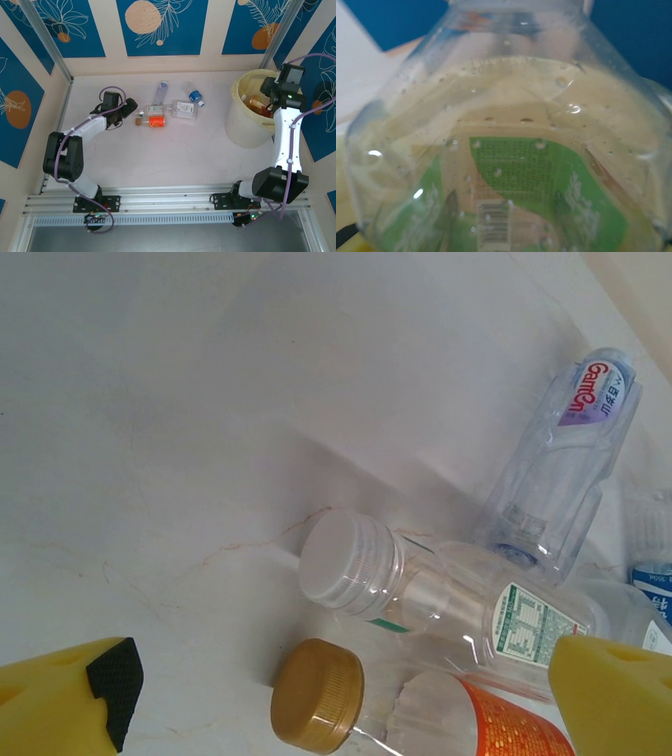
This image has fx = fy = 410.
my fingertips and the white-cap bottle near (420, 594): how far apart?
3.2 inches
